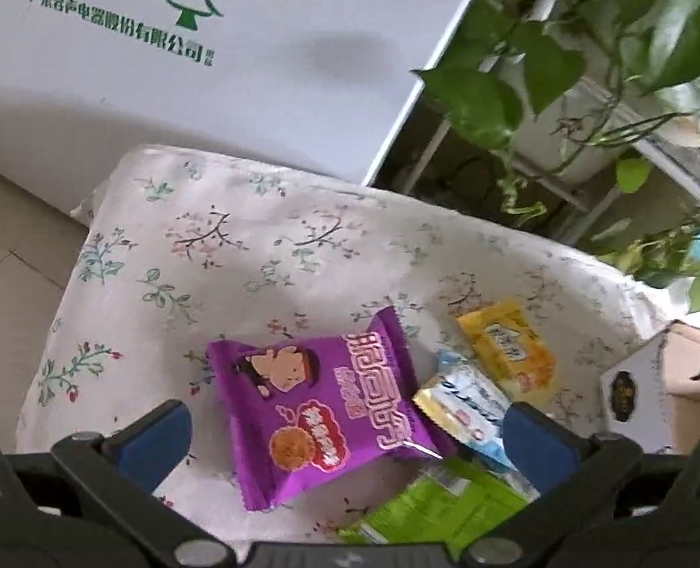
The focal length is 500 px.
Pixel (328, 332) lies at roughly 0.311 m from the camera.
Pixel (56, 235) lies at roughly 0.579 m from the camera.
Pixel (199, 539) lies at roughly 0.063 m from the camera.
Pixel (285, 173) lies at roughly 0.391 m from the camera.
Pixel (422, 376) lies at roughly 0.316 m from the camera.
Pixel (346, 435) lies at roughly 0.238 m from the camera.
